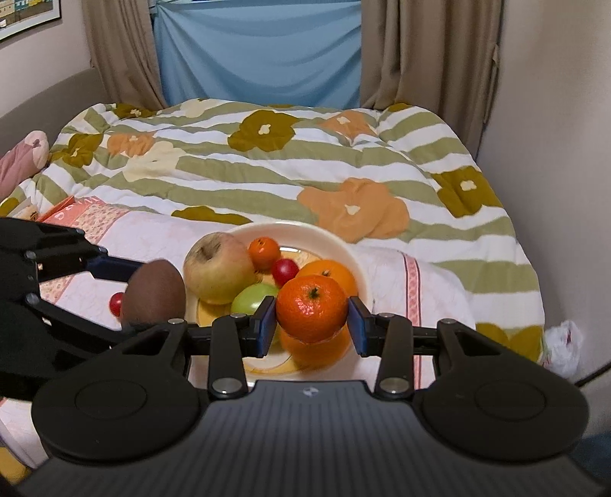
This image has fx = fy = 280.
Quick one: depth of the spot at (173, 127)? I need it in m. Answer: roughly 1.086 meters
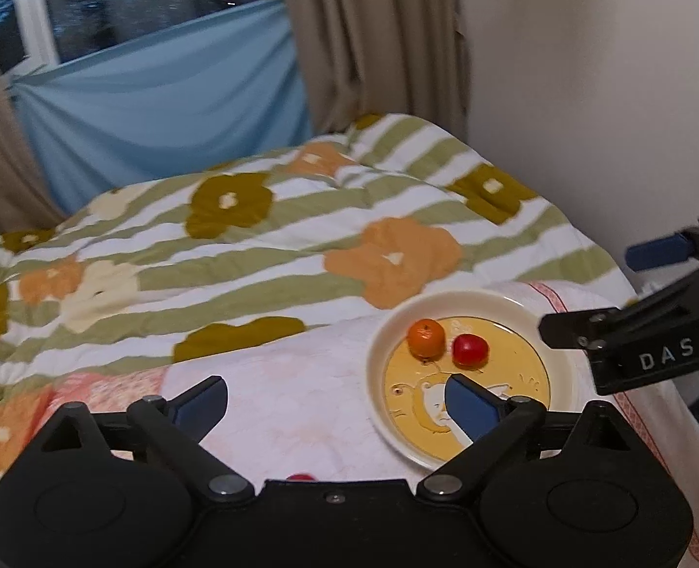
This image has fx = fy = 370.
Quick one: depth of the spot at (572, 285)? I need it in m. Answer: roughly 0.409 meters
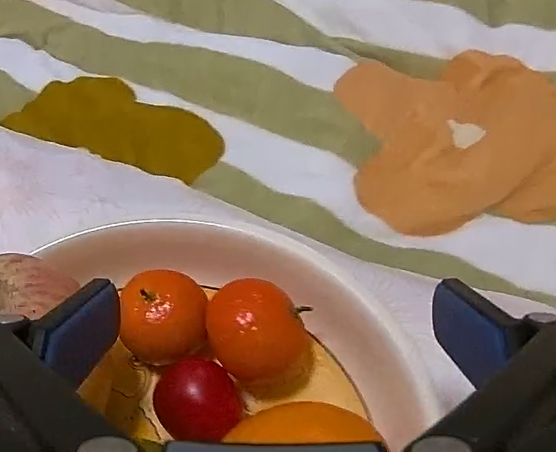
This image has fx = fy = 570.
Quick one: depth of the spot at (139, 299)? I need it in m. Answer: roughly 0.210 meters
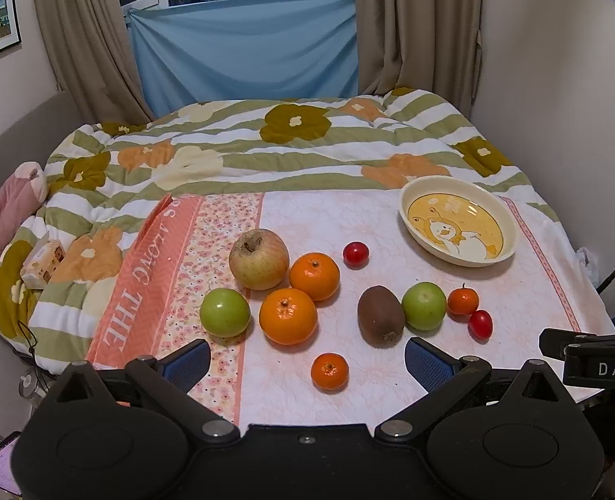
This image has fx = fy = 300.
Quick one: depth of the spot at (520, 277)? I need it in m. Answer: roughly 0.371 meters
